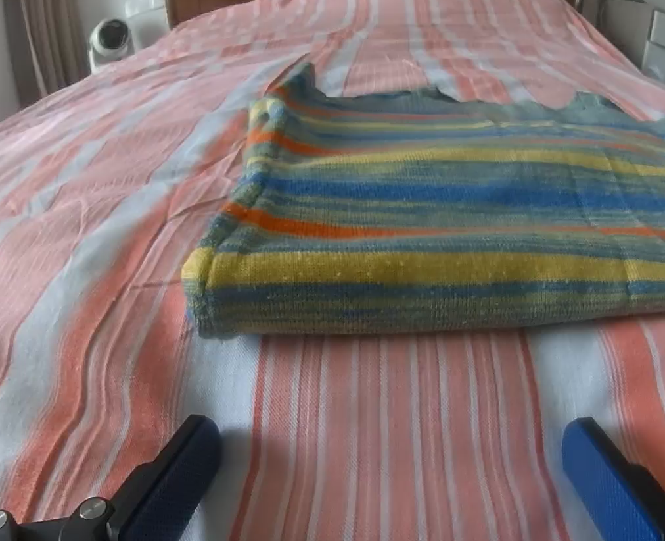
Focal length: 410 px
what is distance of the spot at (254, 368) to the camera 0.115 m
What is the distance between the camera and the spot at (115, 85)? 0.592 m
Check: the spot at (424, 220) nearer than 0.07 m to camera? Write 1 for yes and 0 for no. 0
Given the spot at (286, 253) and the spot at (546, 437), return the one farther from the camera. The spot at (286, 253)
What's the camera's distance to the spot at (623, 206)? 0.151 m
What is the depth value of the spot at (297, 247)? 0.129 m
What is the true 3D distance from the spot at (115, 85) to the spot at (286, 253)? 0.680 m
